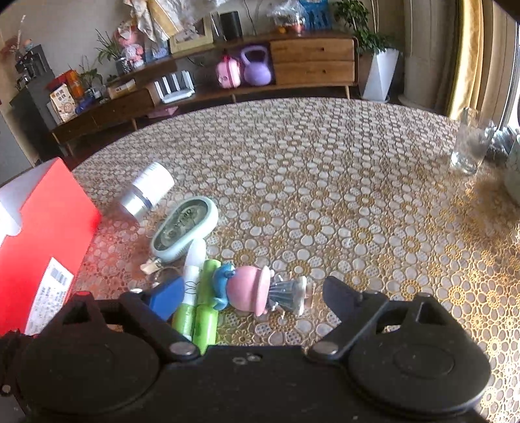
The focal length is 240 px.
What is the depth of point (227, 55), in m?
1.267
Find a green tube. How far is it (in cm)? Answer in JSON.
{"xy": [204, 312], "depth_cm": 16.6}
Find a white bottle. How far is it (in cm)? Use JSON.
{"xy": [148, 192], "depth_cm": 25.1}
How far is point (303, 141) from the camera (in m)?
0.311
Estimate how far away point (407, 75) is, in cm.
114.5
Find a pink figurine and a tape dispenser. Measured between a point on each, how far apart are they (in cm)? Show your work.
Pink figurine: at (256, 289), depth ~ 16.0 cm
Tape dispenser: at (185, 233), depth ~ 22.2 cm
Difference in the image plane ~ 7.6 cm
Depth difference = 22.2 - 16.0 = 6.2 cm
Total distance = sqrt(difference in the image plane**2 + depth difference**2) = sqrt(7.6**2 + 6.2**2) = 9.8 cm
